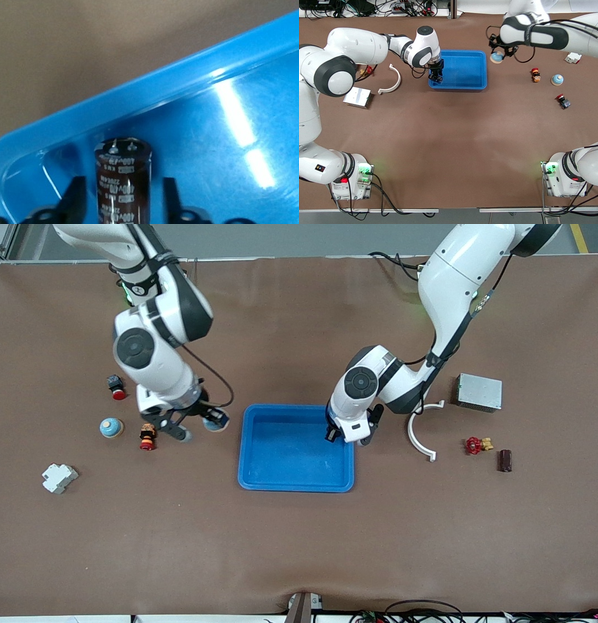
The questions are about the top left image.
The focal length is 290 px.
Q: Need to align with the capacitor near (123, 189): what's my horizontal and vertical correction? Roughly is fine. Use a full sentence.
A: Before approaching the capacitor near (123, 189), the arm must first move 0 centimetres right and 2 centimetres up.
